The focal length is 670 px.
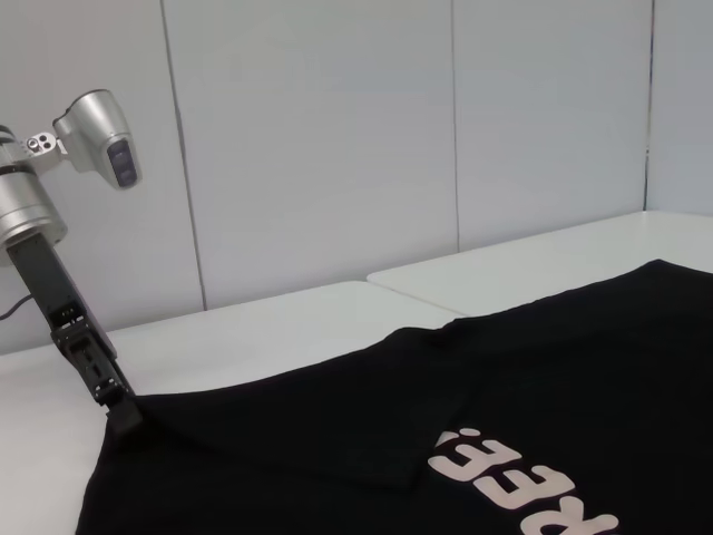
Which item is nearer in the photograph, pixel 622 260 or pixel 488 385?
pixel 488 385

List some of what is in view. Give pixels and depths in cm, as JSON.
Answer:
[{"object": "pale panelled wall", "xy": [333, 134], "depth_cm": 85.5}]

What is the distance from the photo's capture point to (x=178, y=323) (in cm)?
75.9

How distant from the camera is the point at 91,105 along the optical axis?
531 mm

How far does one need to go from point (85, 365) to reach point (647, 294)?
0.564 m

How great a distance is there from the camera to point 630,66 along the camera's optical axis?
110.6cm

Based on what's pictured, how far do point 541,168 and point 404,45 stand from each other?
0.316 meters

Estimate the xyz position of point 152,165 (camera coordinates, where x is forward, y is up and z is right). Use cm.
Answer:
(74.7, 11.4, -23.3)

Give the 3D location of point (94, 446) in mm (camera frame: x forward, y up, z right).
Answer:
(489, -127, -193)

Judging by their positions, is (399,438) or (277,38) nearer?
(399,438)

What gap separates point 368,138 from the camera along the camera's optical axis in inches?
34.77

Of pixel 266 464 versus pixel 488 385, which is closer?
pixel 266 464

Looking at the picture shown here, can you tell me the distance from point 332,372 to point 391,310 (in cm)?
20.1

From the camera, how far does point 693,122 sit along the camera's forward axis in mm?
1085

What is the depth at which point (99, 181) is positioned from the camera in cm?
72.3

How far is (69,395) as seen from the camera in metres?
0.582

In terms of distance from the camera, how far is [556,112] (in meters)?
1.047

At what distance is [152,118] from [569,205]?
26.69 inches
